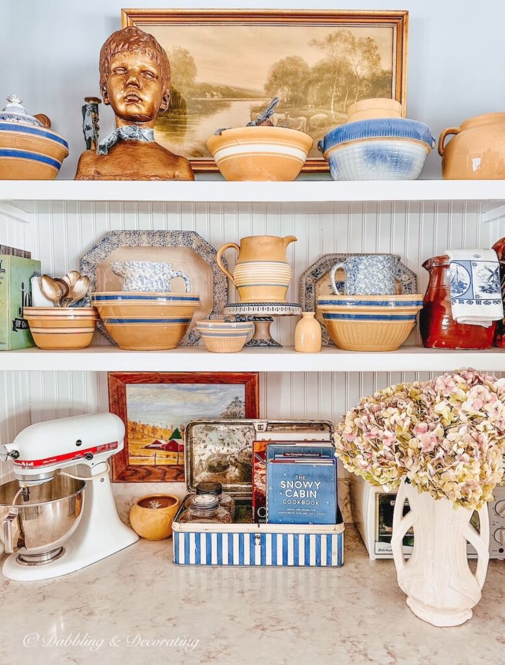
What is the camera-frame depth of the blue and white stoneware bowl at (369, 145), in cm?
92.3
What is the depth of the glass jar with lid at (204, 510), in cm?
101.9
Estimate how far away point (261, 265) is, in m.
1.027
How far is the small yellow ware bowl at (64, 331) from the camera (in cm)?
100.6
